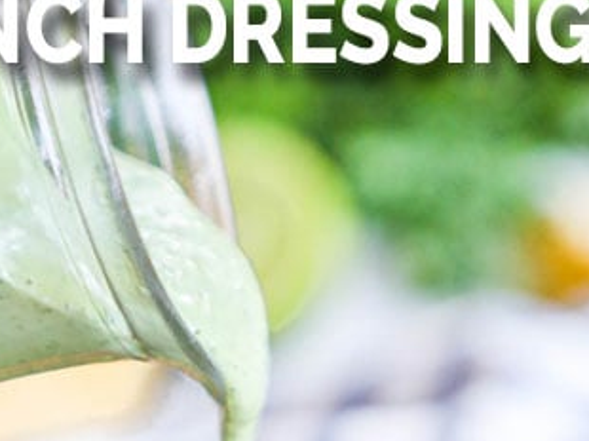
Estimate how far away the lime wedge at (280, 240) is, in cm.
96.8
